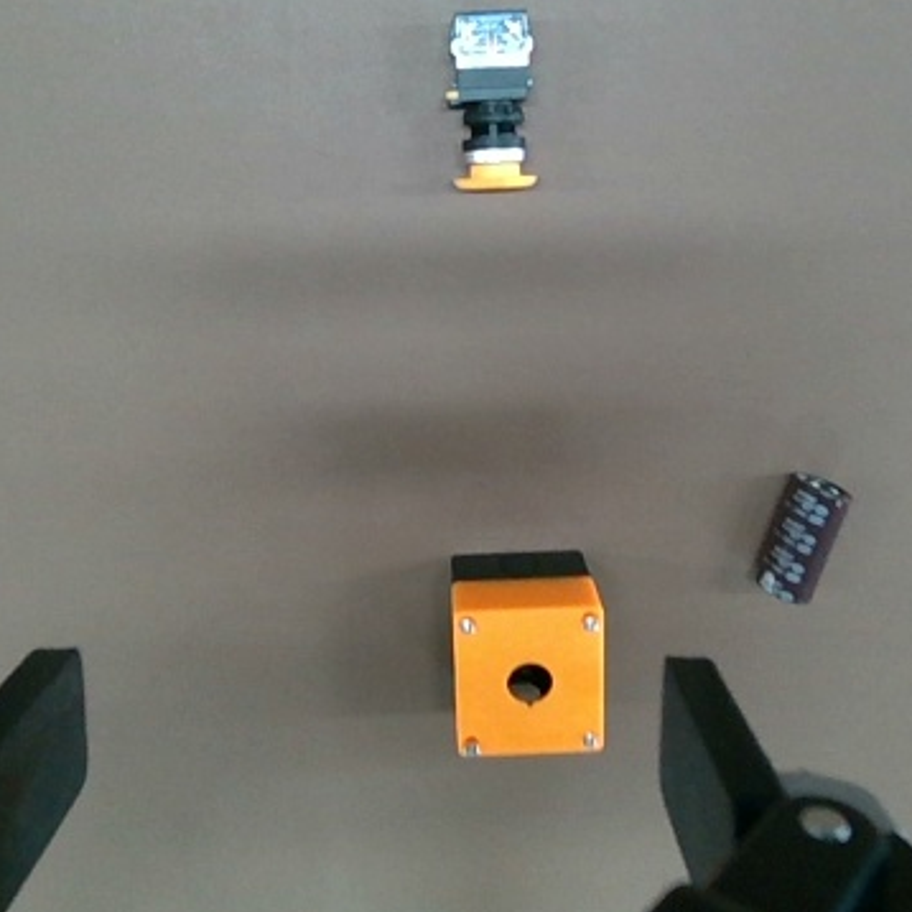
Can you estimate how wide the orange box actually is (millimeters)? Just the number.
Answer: 73
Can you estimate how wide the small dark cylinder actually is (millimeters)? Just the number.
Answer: 33
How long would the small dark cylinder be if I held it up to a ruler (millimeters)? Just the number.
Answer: 66
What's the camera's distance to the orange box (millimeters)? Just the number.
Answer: 470
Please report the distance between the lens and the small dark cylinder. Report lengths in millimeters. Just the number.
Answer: 500
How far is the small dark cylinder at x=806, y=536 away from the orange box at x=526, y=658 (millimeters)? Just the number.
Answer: 157
